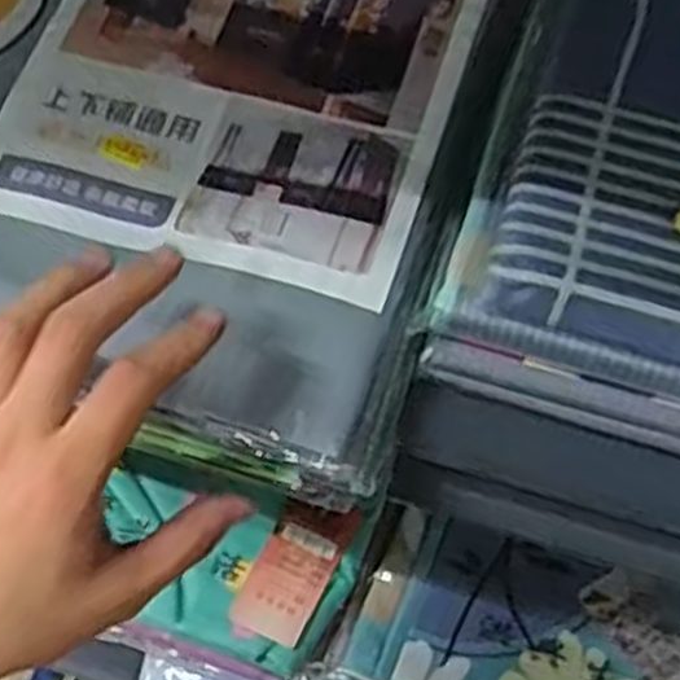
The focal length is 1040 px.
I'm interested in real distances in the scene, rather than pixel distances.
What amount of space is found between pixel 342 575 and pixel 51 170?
1.174 feet

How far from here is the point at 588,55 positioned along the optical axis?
0.496 metres

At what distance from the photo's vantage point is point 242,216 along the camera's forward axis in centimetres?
48.4

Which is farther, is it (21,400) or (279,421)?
(279,421)

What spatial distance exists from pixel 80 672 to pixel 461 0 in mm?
1074

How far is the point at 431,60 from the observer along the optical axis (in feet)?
1.781

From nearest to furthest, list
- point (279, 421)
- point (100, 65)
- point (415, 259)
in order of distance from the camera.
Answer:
point (279, 421) → point (415, 259) → point (100, 65)

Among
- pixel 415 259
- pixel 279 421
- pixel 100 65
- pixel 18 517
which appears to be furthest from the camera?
pixel 100 65

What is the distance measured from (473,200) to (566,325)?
0.264ft

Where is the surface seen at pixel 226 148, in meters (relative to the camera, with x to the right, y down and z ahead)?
(-0.055, -0.090, 0.507)

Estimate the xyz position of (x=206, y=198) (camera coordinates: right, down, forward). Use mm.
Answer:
(-63, -65, 491)

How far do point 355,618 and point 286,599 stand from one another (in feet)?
0.174

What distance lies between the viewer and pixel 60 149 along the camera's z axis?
0.499m

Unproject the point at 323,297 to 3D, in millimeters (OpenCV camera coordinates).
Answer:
(-8, -18, 460)

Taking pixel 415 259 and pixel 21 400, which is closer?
pixel 21 400

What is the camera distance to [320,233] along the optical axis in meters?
0.480

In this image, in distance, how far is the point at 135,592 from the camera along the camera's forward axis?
1.244 ft

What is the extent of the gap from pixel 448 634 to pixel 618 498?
0.855ft

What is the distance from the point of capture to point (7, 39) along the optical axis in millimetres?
531

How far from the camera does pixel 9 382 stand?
372 millimetres

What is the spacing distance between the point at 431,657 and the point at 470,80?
14.62 inches

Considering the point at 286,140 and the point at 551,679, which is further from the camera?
the point at 551,679

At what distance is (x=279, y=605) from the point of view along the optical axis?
2.253ft
